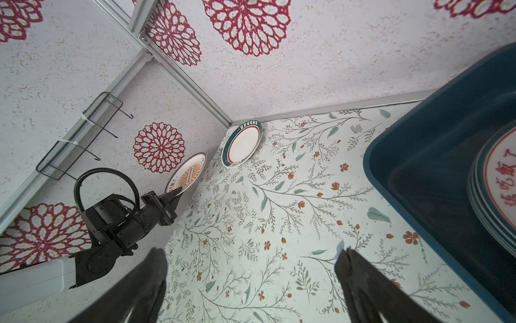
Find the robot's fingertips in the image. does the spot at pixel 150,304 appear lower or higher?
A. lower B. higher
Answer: A. lower
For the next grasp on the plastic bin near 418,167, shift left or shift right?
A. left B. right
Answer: B. right
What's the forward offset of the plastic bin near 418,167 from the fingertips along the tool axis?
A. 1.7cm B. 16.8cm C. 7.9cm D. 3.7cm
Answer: B. 16.8cm
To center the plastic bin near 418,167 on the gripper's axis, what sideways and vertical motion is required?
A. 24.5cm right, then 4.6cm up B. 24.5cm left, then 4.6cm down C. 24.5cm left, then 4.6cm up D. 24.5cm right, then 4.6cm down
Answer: D. 24.5cm right, then 4.6cm down
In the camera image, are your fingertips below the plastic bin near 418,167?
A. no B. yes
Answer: B. yes
